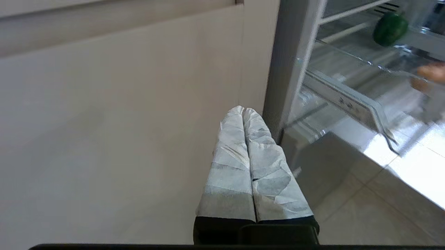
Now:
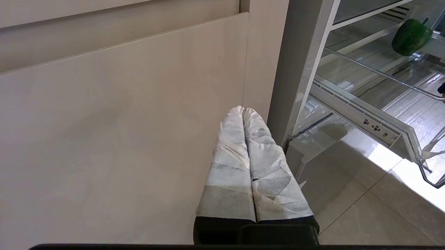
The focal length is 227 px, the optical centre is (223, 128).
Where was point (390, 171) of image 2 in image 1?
[386, 166]
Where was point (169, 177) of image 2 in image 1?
[172, 158]
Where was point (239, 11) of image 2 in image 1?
[235, 2]
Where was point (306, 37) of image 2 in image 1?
[296, 29]
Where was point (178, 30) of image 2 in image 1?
[181, 19]
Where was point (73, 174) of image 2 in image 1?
[88, 147]
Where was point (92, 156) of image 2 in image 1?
[105, 131]
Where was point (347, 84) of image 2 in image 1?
[339, 77]
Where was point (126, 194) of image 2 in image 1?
[133, 171]
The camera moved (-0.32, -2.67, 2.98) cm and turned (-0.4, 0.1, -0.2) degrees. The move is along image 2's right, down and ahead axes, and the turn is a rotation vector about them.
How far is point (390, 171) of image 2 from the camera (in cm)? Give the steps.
Match in image 1: (386, 166)
Lens distortion: small
Without the rotation = (386, 166) rotated by (0.4, -0.1, 0.2) degrees = (385, 165)
Shift in y = 165 - 171 = -6 px, too small to triangulate
Depth ~ 119.8 cm
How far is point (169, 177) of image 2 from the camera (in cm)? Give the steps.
Match in image 1: (172, 158)
Lens distortion: small
Without the rotation = (172, 158) rotated by (0.4, -0.1, 0.2) degrees = (172, 156)
Shift in y = 156 - 177 = -21 px
Pixels from centre = 156 - 128 = 28 px
Depth = (focal length * move down - pixels from centre * move ahead) / shift = (227 * (-2.67) - 28 * 2.98) / (-21) = (-606.09 - 83.44) / (-21) = -689.53 / (-21) = 32.8 cm
